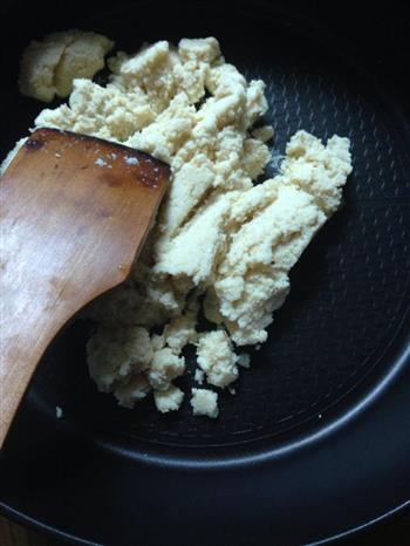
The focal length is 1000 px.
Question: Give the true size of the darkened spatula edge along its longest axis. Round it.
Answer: 7 cm

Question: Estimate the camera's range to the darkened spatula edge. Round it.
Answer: 49 cm

